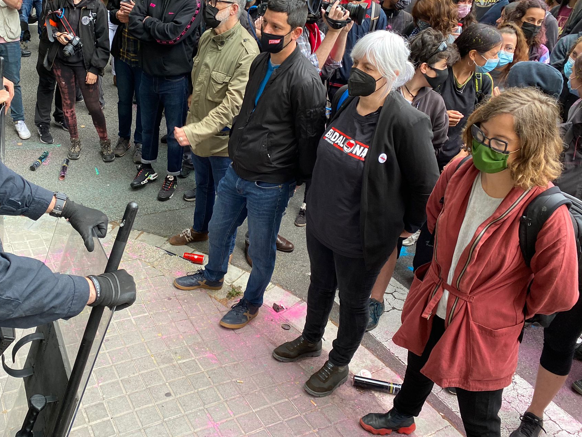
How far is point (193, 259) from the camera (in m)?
4.043
